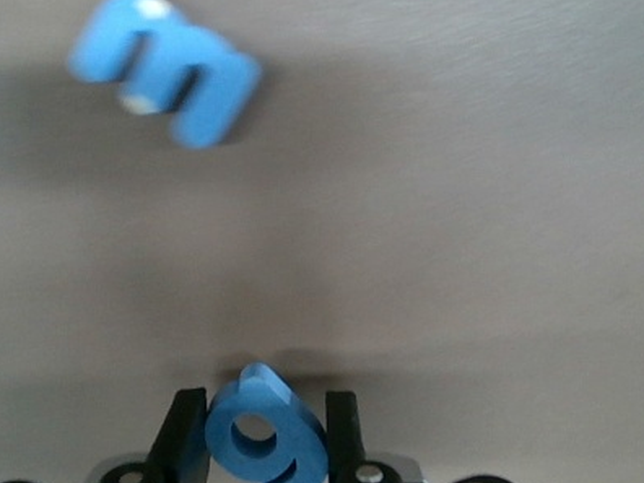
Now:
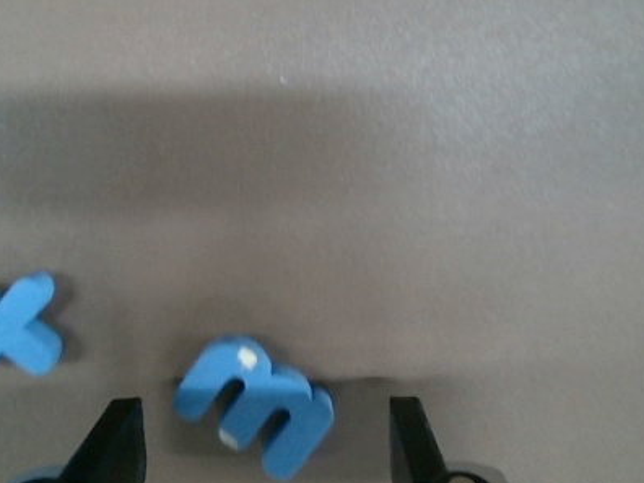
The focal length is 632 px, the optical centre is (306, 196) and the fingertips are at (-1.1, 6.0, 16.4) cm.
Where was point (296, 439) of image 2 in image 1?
[214, 97]
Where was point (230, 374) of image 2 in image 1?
[133, 23]
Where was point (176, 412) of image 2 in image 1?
[68, 69]
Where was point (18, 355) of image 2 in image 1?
out of view
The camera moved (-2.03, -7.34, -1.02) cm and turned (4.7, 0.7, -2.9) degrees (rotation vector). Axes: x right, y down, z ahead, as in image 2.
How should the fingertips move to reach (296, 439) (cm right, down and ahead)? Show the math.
Match in image 1: (214, 97)
Lens distortion: small
Without the rotation = (214, 97) rotated by (-4.7, -0.7, 2.9) degrees = (211, 145)
Shift in y = 145 - 439 = -294 px
Pixels from centre = 145 - 196 = -51 px
Depth = (focal length × move down - pixels from centre × move ahead) / shift = (632 × (-7.34) - (-51) × (-1.02)) / (-294) = (-4638.88 - 52.02) / (-294) = -4690.9 / (-294) = 16.0 cm
Right of the camera = (x - centre x) × depth / focal length = (296 - 306) × 16.0 / 632 = -0.3 cm
Down from the camera = (y - centre y) × depth / focal length = (439 - 196) × 16.0 / 632 = 6.2 cm
From the fingertips = (right, down, depth) - fingertips = (-0.3, 6.2, 16.0) - (-1.1, 6.0, 16.4) = (0.8, 0.2, -0.4) cm
Between the fingers? yes
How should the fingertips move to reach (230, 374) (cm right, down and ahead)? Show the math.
Match in image 1: (133, 23)
Lens distortion: small
Without the rotation = (133, 23) rotated by (-4.7, -0.7, 2.9) degrees = (136, 69)
Shift in y = 69 - 374 = -305 px
Pixels from centre = 69 - 196 = -127 px
Depth = (focal length × move down - pixels from centre × move ahead) / shift = (632 × (-7.34) - (-127) × (-1.02)) / (-305) = (-4638.88 - 129.54) / (-305) = -4768.42 / (-305) = 15.6 cm
Right of the camera = (x - centre x) × depth / focal length = (230 - 306) × 15.6 / 632 = -1.9 cm
Down from the camera = (y - centre y) × depth / focal length = (374 - 196) × 15.6 / 632 = 4.4 cm
From the fingertips = (right, down, depth) - fingertips = (-1.9, 4.4, 15.6) - (-1.1, 6.0, 16.4) = (-0.8, -1.6, -0.8) cm
Between the fingers? maybe
